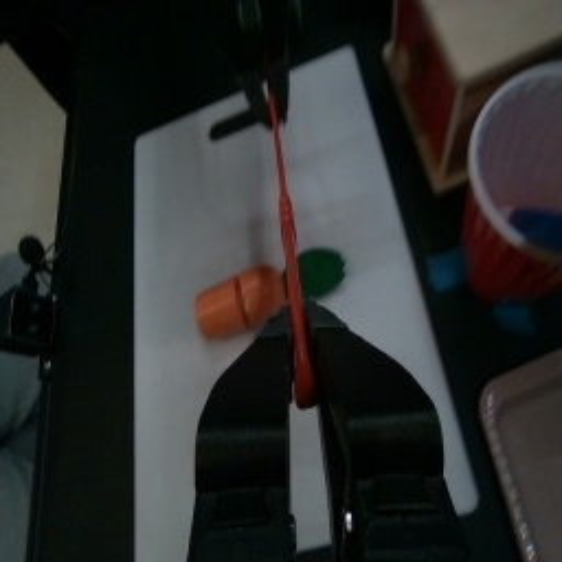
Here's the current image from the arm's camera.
Depth estimate for the surface at (227, 293), please.
A. 37.0 inches
B. 21.1 inches
C. 12.0 inches
D. 6.9 inches
-> C
Depth estimate for the surface at (457, 431), please.
A. 5.4 inches
B. 10.5 inches
-> B
Depth estimate for the surface at (426, 18), please.
A. 10.4 inches
B. 17.2 inches
C. 6.2 inches
-> A
Depth estimate for the surface at (405, 88), please.
A. 30.0 inches
B. 13.8 inches
-> B
